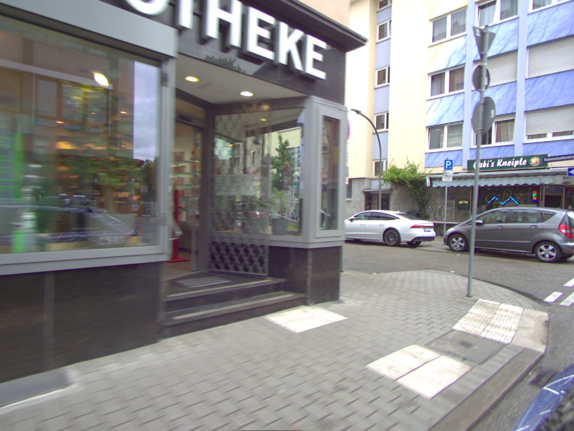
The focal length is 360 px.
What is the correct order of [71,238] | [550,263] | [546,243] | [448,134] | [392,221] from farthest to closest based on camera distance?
[448,134] → [392,221] → [546,243] → [550,263] → [71,238]

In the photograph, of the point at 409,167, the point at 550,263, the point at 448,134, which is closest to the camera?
the point at 550,263

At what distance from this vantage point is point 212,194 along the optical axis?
528 cm

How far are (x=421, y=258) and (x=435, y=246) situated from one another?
12.8ft

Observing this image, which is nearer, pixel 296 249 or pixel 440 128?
pixel 296 249

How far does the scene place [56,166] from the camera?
3.39 meters

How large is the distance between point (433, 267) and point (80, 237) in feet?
27.0

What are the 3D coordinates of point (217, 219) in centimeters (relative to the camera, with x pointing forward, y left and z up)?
(537, 107, -6)

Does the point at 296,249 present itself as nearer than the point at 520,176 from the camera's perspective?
Yes

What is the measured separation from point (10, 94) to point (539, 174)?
1728 centimetres

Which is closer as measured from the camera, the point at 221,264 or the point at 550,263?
the point at 221,264

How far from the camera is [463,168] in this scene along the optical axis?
59.6 ft

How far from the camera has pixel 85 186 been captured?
135 inches

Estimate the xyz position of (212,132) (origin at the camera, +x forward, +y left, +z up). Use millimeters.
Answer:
(5282, 1120, 1192)

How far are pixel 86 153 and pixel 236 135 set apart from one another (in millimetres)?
2550

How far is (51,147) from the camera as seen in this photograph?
3.32 m

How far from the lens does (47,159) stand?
3331mm

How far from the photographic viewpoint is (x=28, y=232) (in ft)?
10.1

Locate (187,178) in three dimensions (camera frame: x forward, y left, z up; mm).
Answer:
(11041, 3154, 1120)

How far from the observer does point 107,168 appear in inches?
131

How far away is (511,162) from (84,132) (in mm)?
16684

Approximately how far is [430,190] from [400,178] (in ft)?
5.97

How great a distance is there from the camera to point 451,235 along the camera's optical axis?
1301 centimetres
